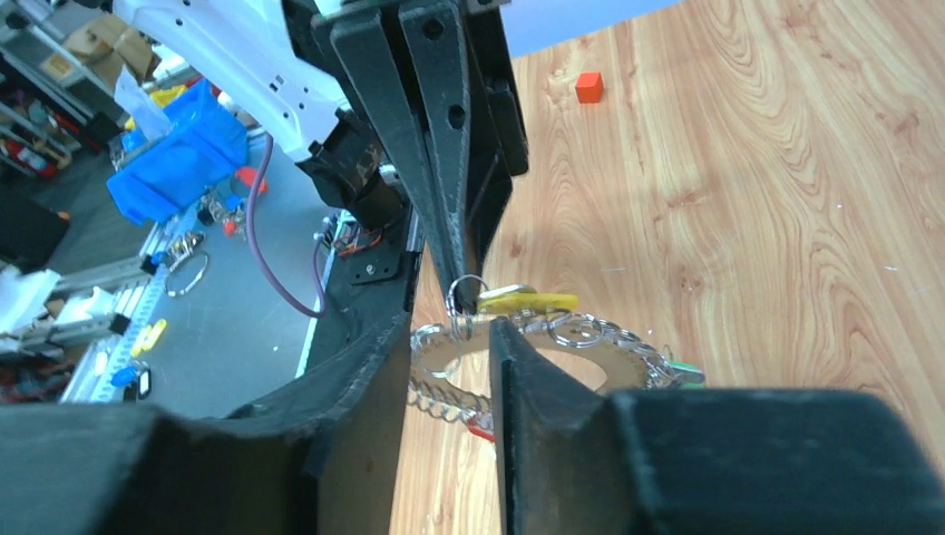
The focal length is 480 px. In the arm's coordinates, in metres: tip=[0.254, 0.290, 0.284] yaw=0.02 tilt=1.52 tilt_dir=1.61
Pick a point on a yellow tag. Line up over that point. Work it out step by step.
Yellow tag: at (509, 303)
Where the gripper would land: (594, 491)
Error right in the picture ~ 0.007 m (measured parallel to the ground, though from here the point appears left of the landing spot)
Error up in the picture ~ 0.032 m
Picture right, in the arm's axes = (cos(yaw), sin(yaw)) = (cos(0.02), sin(0.02)) = (1.000, 0.020)
Picture up, in the arm's axes = (-sin(yaw), cos(yaw)) = (-0.020, 1.000)
Move = error right * picture right + error up * picture up = 0.007 * (1.000, 0.020) + 0.032 * (-0.020, 1.000) = (0.006, 0.032) m
Target = tip + move = (0.254, 0.290) + (0.006, 0.032) = (0.260, 0.322) m
Length of the move = sqrt(0.006**2 + 0.032**2) = 0.033 m
Lined up to begin with (within 0.02 m)? 0.033 >= 0.02, so no
